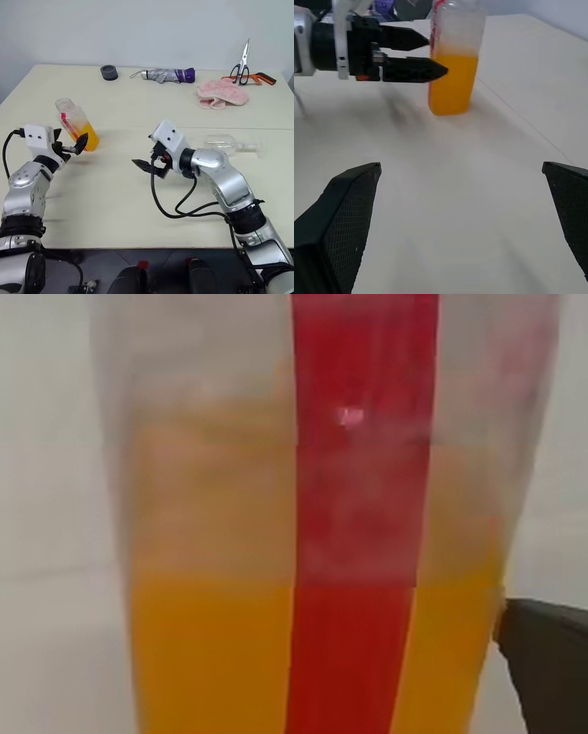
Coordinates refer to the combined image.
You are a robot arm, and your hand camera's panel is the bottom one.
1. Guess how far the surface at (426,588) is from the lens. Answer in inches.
3.8in
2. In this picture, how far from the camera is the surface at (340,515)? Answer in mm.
90mm
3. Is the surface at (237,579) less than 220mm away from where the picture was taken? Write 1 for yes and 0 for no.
1
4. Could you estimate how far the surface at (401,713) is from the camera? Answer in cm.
10.8cm
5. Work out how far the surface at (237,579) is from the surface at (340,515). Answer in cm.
1.3cm
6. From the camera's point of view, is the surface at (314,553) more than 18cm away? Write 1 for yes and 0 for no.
0
